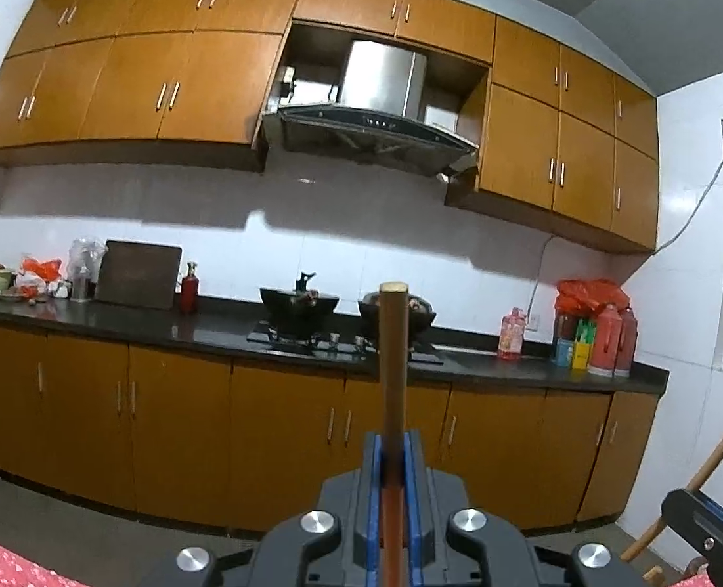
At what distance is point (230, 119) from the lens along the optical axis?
4.649 ft

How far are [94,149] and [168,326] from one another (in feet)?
3.06

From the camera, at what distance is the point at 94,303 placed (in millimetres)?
1565

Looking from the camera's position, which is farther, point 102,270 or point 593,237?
point 593,237

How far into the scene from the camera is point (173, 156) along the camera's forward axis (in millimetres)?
1600

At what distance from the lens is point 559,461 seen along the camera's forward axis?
1.45m

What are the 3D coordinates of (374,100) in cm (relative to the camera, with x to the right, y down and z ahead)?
(4.2, -81.2, 156.0)

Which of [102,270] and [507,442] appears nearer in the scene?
[507,442]

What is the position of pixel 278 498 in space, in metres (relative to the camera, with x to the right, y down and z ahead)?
(-0.308, 0.720, 1.286)

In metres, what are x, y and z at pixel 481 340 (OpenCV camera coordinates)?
(0.599, 0.229, 1.957)

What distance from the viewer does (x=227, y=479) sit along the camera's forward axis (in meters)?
1.26

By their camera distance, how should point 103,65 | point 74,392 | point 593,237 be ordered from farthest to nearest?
point 593,237 → point 103,65 → point 74,392

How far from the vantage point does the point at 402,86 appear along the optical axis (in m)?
1.57

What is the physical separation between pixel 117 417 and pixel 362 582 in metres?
1.47

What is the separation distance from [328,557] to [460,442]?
1.45 m

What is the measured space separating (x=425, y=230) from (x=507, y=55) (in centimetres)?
97.2

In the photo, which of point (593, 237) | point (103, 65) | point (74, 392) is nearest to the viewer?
point (74, 392)

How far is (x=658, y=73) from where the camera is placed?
1572mm

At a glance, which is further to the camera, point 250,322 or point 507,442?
point 250,322

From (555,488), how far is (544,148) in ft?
5.00

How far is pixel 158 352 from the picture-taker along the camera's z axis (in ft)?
3.97

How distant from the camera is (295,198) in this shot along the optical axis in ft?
6.02

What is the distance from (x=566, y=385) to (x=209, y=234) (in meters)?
1.69
